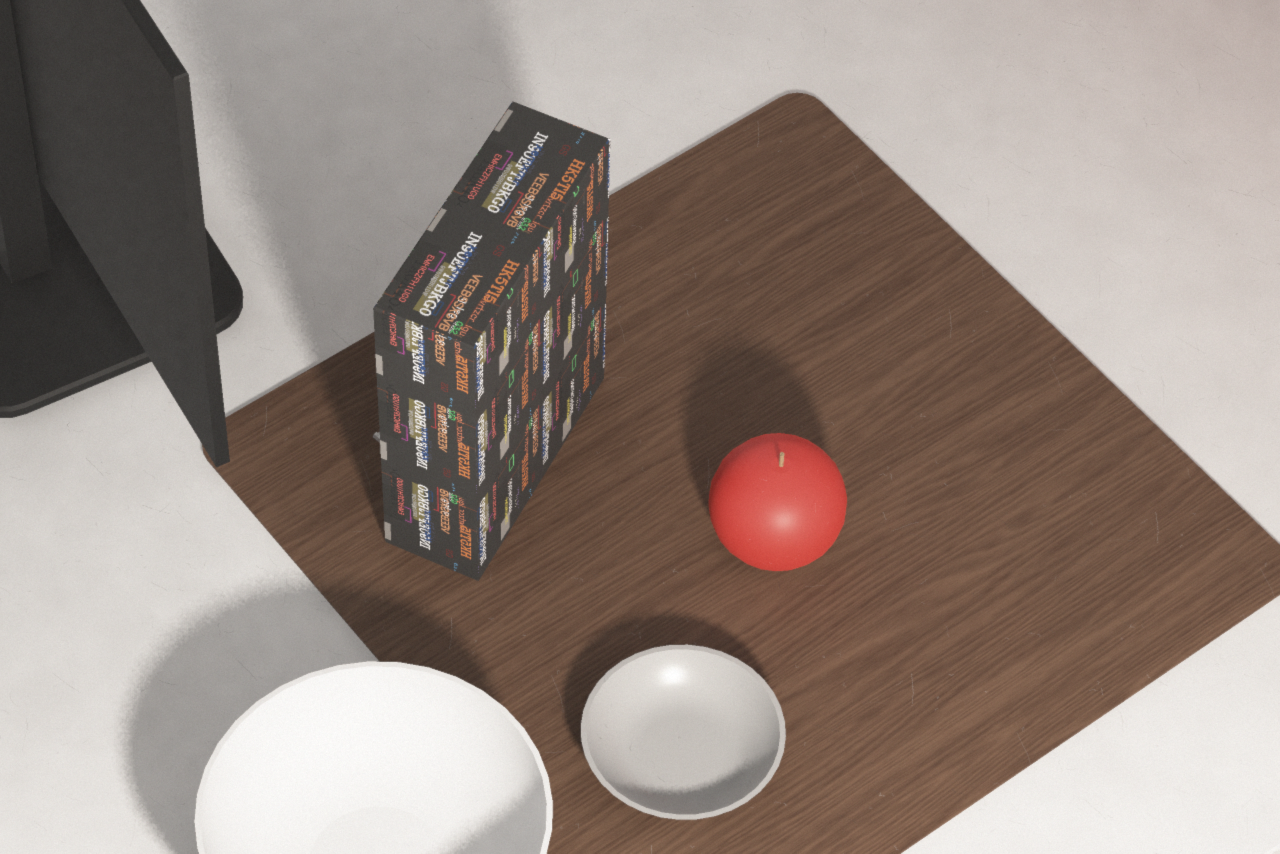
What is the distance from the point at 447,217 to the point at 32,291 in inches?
13.14

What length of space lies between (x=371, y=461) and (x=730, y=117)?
0.328m

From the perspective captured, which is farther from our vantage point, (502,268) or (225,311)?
(225,311)

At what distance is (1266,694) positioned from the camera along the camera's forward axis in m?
2.087

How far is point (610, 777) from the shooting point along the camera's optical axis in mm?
2026

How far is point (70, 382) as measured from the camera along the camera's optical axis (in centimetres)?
217.8

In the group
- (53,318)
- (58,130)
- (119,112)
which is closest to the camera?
(119,112)

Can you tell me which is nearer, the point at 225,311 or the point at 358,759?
the point at 358,759

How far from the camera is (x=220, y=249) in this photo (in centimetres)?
225.0

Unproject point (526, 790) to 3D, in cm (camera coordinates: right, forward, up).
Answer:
(-5.8, 199.7, -18.7)

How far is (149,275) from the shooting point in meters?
2.013

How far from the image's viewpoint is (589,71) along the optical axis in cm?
233.7

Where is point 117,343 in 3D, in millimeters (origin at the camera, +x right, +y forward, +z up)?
(-295, 2195, 47)

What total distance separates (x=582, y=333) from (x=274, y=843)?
33.0 cm

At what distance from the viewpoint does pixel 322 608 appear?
6.906 ft

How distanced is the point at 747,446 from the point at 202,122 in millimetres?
427

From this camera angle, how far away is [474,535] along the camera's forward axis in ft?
6.825
